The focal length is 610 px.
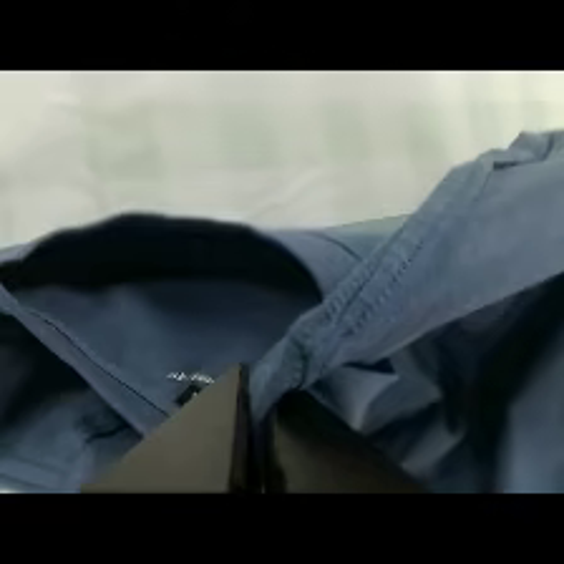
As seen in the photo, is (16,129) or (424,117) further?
(424,117)

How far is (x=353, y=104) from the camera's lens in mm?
384

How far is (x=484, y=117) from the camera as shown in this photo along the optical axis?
461mm

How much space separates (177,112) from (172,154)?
0.023 m

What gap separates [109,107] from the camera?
0.959ft

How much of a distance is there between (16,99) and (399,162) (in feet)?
0.792

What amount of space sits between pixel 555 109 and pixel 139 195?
1.285 feet

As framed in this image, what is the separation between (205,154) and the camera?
1.051 ft

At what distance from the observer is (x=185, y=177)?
312 mm

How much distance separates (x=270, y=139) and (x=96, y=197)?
0.111m

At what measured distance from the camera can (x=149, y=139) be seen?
0.303 m

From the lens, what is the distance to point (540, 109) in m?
0.502

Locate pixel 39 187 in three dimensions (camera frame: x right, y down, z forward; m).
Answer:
(-0.101, -0.047, 0.272)

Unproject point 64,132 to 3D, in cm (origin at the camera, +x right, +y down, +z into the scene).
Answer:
(-9.2, -7.4, 27.9)

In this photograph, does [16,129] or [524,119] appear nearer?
[16,129]

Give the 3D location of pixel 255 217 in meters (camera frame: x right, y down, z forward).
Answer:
(-0.004, -0.041, 0.335)

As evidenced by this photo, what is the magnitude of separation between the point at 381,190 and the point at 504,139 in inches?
5.71

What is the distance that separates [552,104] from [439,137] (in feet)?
0.508

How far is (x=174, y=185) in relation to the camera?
1.011ft

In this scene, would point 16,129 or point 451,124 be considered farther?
point 451,124

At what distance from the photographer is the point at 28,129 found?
27.1 centimetres
